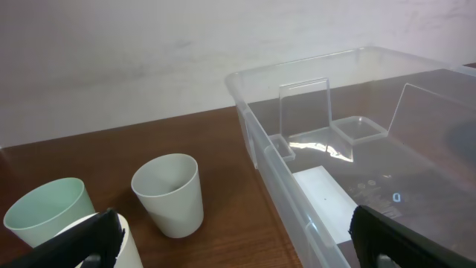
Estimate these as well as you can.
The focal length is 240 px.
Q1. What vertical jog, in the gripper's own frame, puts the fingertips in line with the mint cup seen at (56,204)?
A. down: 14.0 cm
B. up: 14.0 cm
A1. A

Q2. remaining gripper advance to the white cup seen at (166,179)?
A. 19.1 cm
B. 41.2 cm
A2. A

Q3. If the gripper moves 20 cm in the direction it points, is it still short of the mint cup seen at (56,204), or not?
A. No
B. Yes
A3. A

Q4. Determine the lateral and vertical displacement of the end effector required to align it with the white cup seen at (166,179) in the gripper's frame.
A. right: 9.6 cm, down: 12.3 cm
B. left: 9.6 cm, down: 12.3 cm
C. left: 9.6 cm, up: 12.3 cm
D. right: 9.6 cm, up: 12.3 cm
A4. B

